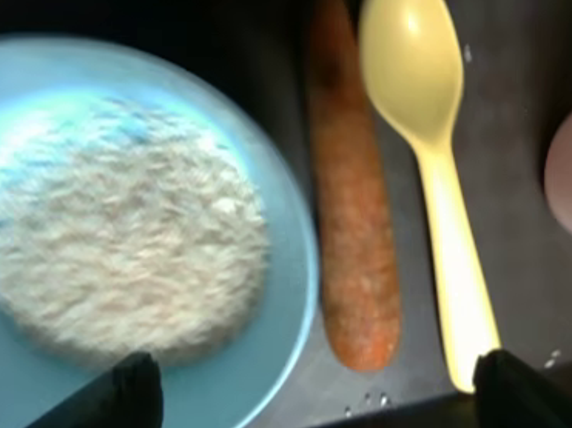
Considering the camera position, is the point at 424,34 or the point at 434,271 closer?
the point at 424,34

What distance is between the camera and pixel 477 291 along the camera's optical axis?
182 mm

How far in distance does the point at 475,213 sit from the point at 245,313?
0.301ft

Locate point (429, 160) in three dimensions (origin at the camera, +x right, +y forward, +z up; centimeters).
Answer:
(4.8, 16.5, 1.8)

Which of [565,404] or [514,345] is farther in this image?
[514,345]

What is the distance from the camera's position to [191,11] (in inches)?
6.17

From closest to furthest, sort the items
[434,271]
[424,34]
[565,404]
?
1. [565,404]
2. [424,34]
3. [434,271]

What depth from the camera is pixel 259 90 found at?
0.540 ft

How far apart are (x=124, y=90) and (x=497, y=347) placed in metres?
0.165

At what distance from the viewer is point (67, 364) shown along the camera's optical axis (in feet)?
0.579

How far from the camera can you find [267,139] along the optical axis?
169 mm

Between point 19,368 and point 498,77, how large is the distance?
0.616 feet

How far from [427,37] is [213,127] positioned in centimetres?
7.4

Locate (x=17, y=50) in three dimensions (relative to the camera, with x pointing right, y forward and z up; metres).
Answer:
(-0.061, 0.116, 0.038)

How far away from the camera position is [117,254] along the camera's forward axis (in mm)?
175

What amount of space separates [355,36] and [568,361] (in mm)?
160

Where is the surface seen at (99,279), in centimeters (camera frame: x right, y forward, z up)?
(-6.4, 17.7, -2.3)

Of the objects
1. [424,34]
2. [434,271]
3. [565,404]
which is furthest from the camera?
[434,271]

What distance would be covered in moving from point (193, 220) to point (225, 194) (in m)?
0.015

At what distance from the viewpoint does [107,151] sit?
0.539 ft

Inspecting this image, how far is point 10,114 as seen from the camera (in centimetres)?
15.2

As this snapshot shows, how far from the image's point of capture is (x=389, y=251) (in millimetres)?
163
